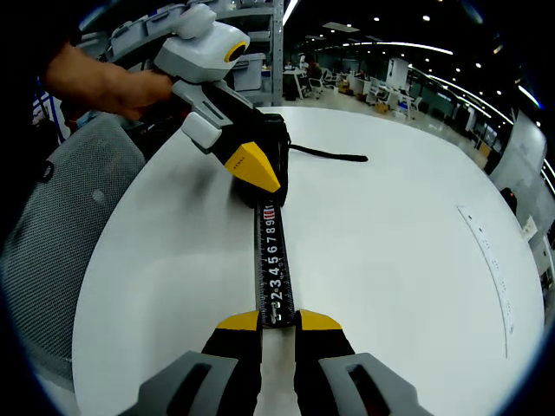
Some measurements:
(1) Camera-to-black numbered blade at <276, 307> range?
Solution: About 11.0 cm.
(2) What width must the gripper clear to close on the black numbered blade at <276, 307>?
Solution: About 2.3 cm.
